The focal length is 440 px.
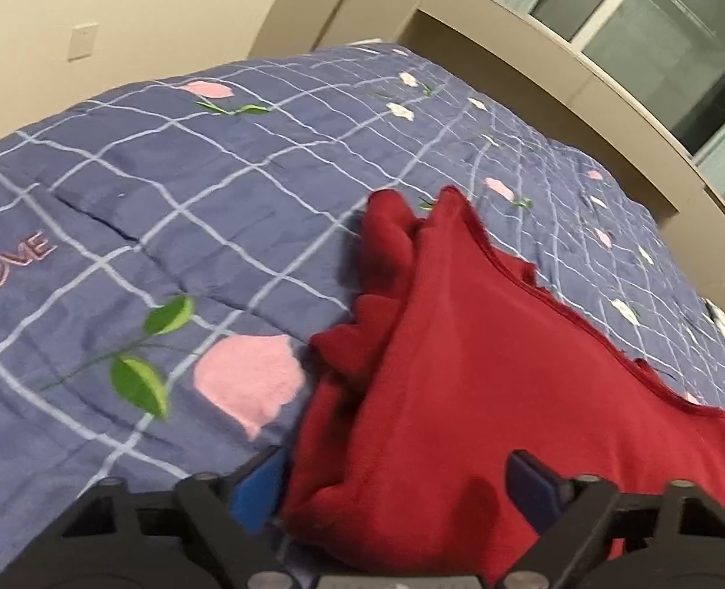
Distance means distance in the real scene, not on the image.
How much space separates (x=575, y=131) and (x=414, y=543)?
1.863m

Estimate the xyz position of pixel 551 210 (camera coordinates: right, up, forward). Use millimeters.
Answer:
(270, 129, 591)

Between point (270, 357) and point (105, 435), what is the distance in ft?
0.248

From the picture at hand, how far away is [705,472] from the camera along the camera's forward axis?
255 mm

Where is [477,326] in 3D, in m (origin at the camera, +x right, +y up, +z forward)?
(0.062, -0.017, 0.233)

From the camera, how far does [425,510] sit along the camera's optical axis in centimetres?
12.7

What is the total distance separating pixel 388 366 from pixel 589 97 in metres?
1.714

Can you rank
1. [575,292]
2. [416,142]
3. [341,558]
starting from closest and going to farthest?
[341,558] < [575,292] < [416,142]

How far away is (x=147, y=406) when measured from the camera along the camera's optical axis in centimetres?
13.8

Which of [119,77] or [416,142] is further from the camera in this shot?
[119,77]

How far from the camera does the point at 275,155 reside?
0.297 m

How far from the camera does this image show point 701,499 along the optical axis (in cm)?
6.8

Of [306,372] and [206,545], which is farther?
[306,372]

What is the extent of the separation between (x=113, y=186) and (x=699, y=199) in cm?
200.9

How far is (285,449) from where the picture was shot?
144 mm

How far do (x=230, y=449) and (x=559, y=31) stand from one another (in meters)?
2.422

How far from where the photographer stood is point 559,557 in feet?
0.194

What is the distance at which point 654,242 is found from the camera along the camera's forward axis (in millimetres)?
926

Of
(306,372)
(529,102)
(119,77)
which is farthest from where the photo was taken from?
(529,102)

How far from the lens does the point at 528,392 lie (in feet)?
0.693

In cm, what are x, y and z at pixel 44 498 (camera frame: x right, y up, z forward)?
(-10.0, -5.7, 9.7)

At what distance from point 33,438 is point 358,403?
12.3 cm

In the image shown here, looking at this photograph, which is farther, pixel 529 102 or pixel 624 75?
pixel 624 75
